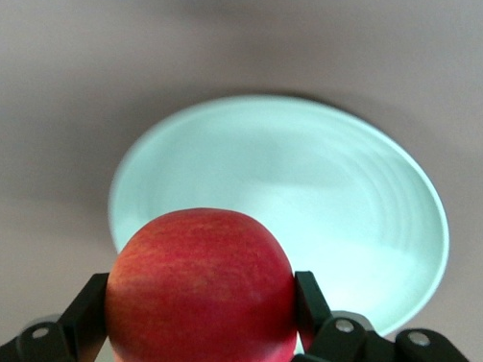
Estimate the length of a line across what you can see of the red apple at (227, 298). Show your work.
Real size ~ 7.1 cm
Edges: (106, 298), (294, 298)
Apparent size = 294 - 106 = 188 px
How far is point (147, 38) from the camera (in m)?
0.223
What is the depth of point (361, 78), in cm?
21.2
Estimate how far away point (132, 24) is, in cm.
22.0
